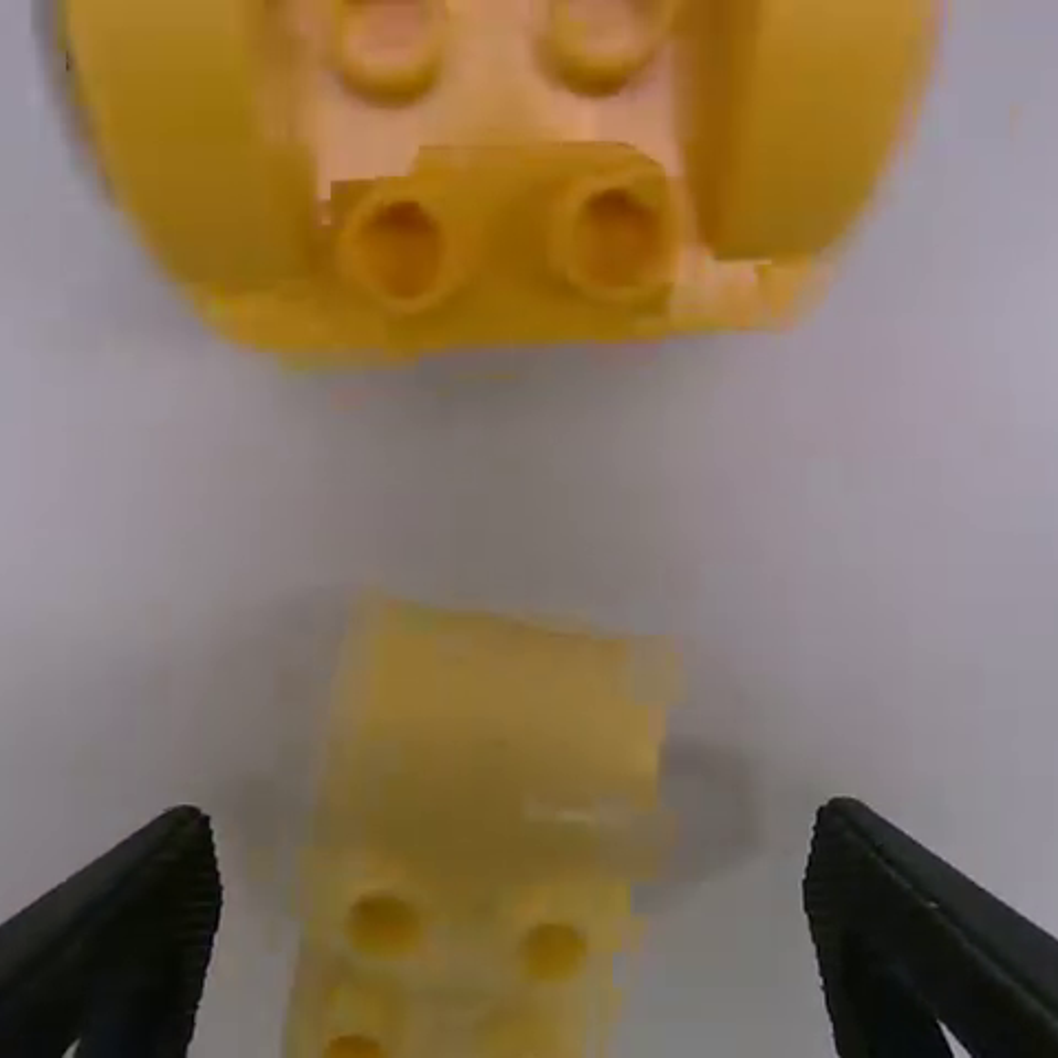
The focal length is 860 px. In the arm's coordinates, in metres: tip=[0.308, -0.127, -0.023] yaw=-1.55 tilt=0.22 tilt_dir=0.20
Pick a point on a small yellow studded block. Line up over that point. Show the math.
Small yellow studded block: at (492, 737)
Where the gripper would land: (512, 849)
Error right in the image ≈ -0.002 m
Error up in the image ≈ 0.014 m
Image right, in the arm's axes = (cos(yaw), sin(yaw)) = (cos(-1.55), sin(-1.55)) = (0.021, -1.000)
Image up, in the arm's axes = (-sin(yaw), cos(yaw)) = (1.000, 0.021)
Move = error right × image right + error up × image up = -0.002 × (0.021, -1.000) + 0.014 × (1.000, 0.021) = (0.014, 0.002) m
New position = tip + move = (0.308, -0.127) + (0.014, 0.002) = (0.322, -0.125) m
Length of the move = √(0.014² + 0.002²) = 0.014 m
Lined up before the move (within 0.02 m)? 0.014 < 0.02, so yes
